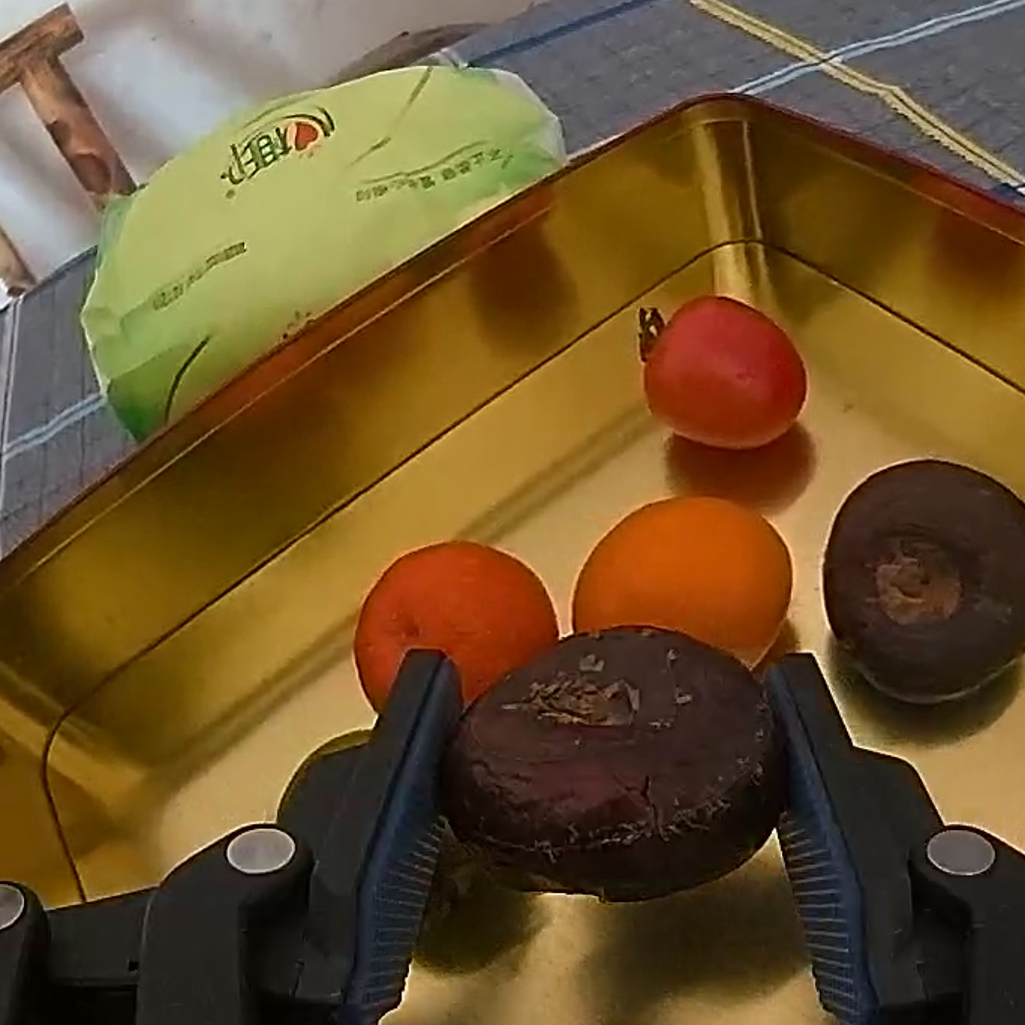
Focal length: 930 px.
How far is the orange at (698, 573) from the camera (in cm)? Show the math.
Physical size ≈ 3.5 cm
Opposite edges: (590, 551), (790, 592)
Size in the image = √((790 - 590)² + (592 - 551)²) = 204 px
Distance from the camera = focal length · physical size / size in the image = 930 · 3.5 / 204 = 16.0 cm
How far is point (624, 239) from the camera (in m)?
0.224
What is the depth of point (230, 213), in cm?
21.5
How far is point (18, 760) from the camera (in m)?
0.170
